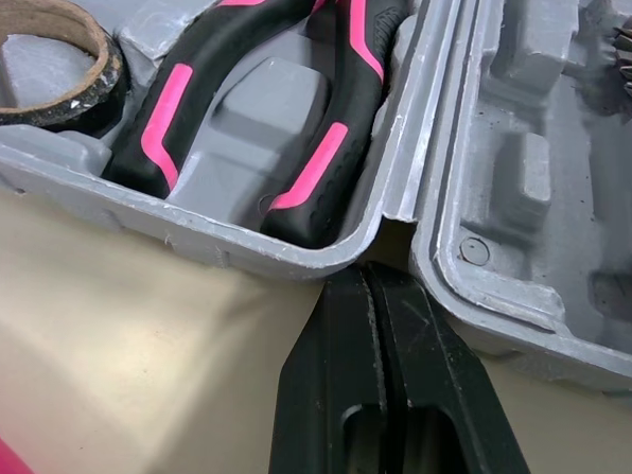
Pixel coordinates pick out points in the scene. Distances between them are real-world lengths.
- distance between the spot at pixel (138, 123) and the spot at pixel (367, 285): 60 mm
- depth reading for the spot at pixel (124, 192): 80 mm
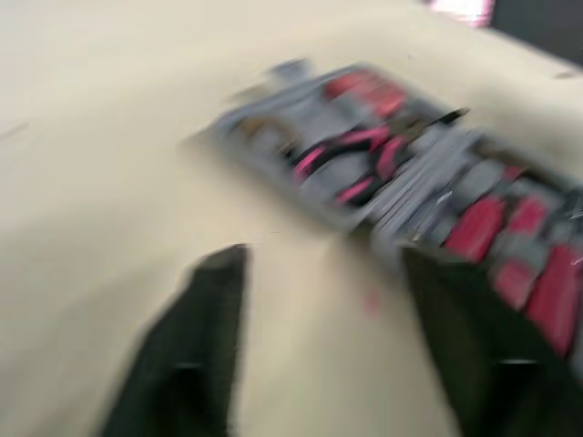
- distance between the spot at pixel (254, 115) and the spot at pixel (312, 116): 47 mm
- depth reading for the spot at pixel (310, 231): 211 mm
